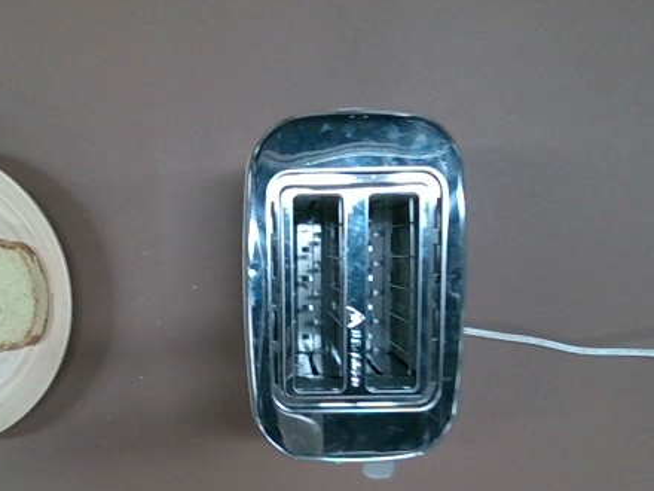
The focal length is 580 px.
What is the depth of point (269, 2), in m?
0.546
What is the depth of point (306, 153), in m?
0.393
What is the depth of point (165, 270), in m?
0.585
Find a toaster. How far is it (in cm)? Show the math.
Location: (353, 235)
Opposite edges: (354, 110), (354, 460)
Size in the image = 460 - 110 = 350 px
Real size ≈ 25.0 cm
Depth = focal length · real size / size in the image = 580 · 25.0 / 350 = 41.4 cm
